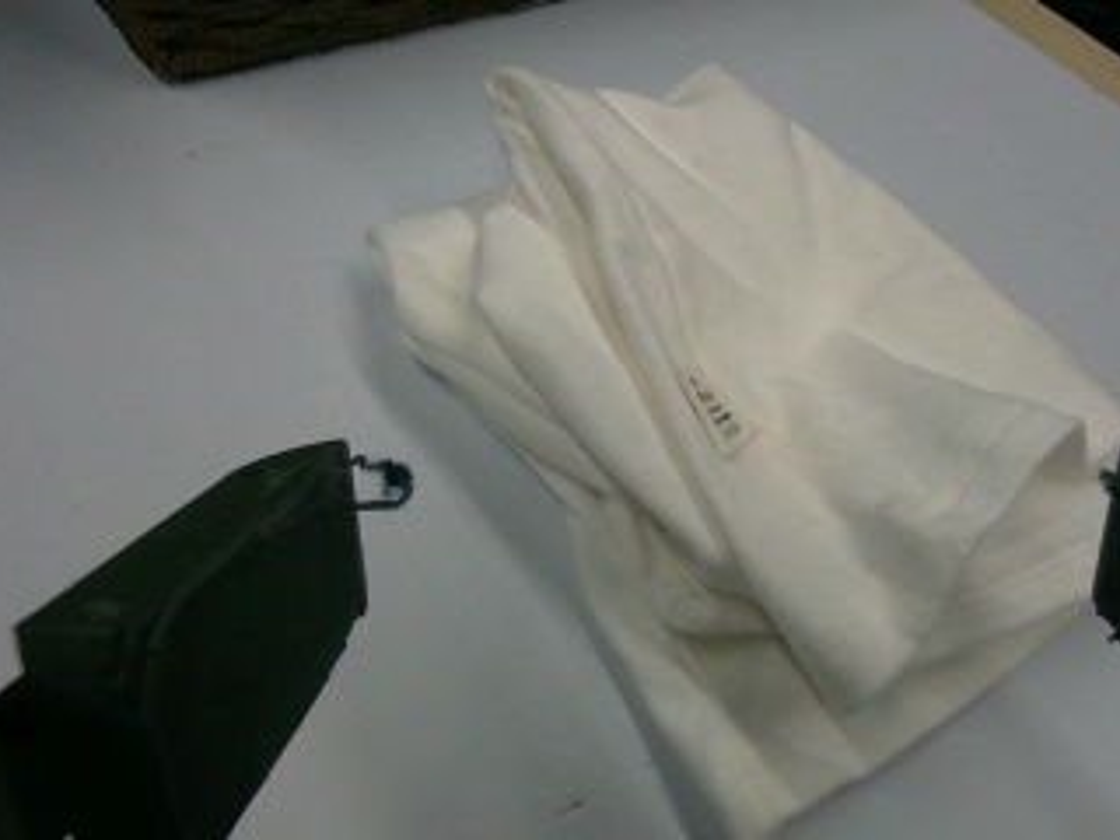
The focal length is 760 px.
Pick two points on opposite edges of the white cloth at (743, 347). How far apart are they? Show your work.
Real size ≈ 18.3 cm
Opposite edges: (570, 88), (976, 696)
Size in the image = √((976 - 570)² + (696 - 88)²) = 731 px
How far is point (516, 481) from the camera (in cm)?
19.5
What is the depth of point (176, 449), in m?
0.185
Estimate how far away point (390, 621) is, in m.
0.170
